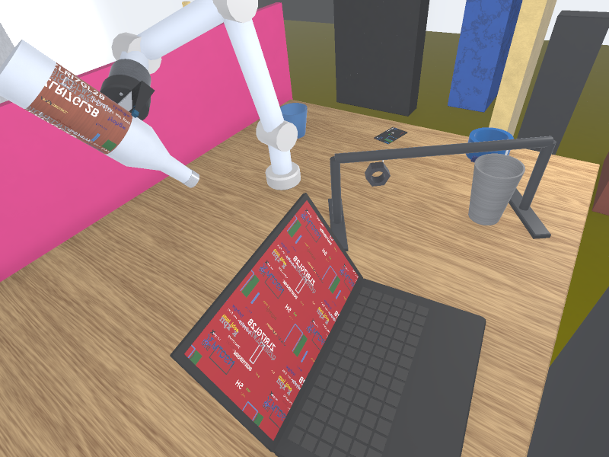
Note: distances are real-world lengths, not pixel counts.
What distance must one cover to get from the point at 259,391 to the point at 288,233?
0.212m

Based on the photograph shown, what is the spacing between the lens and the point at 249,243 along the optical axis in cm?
74.8

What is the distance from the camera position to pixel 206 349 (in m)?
0.408

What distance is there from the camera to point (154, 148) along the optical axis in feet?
1.905

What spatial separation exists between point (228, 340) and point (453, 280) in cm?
40.4

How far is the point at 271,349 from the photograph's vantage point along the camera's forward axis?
0.472m

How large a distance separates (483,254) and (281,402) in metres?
0.447

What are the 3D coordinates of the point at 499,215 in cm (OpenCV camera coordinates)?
(36.1, -2.3, 67.4)

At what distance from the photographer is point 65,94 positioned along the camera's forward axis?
48.0 centimetres

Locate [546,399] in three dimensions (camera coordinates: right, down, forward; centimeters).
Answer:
(77.7, 54.9, 117.2)

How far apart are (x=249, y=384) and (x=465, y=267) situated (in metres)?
0.428

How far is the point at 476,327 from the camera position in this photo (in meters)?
0.549

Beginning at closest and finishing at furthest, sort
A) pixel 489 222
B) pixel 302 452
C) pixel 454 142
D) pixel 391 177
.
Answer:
pixel 302 452
pixel 489 222
pixel 391 177
pixel 454 142

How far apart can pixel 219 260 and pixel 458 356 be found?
0.450m

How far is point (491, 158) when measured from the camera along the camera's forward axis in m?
0.665

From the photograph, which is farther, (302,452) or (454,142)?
(454,142)

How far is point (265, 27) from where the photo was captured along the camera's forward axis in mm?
1068

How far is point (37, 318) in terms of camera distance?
651mm

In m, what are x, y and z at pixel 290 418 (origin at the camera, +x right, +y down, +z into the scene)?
(-0.018, 0.247, 0.475)

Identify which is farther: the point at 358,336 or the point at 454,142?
the point at 454,142

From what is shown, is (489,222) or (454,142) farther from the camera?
(454,142)

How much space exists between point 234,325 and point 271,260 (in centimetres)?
10.1

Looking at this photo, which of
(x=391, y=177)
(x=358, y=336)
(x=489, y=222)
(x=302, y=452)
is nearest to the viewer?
(x=302, y=452)
